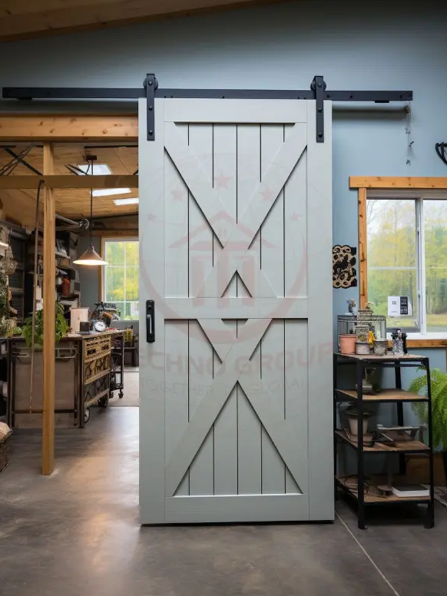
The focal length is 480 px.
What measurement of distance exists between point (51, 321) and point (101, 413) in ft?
8.60

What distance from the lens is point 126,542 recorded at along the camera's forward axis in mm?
2720

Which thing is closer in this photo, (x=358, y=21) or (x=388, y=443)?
(x=388, y=443)

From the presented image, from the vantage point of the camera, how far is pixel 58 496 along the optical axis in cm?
342

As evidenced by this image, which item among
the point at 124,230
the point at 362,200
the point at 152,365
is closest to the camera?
the point at 152,365

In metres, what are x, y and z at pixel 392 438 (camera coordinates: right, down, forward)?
(1.07, 0.90, 3.07)

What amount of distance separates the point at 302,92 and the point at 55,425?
435cm

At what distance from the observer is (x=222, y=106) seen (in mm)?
2988

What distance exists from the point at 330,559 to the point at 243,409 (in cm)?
93

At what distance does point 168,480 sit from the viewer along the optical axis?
2938 mm

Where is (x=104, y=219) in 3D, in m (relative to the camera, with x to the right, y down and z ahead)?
(-2.86, -1.89, 11.54)

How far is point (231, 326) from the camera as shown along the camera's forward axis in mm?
2989

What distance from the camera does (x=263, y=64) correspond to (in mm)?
3473

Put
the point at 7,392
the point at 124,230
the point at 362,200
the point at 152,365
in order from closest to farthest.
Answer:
the point at 152,365
the point at 362,200
the point at 7,392
the point at 124,230

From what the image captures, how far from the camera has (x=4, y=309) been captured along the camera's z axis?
664 cm

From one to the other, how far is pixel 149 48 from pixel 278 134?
1252 millimetres

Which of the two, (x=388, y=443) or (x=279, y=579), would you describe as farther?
(x=388, y=443)

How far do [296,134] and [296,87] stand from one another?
676mm

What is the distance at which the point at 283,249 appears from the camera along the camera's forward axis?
3.02 m

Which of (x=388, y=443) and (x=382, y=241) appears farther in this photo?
(x=382, y=241)

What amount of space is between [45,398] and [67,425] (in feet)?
5.50

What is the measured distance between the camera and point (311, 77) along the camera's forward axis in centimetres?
348

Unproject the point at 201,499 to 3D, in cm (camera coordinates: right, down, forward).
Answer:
(-13, 123, 295)
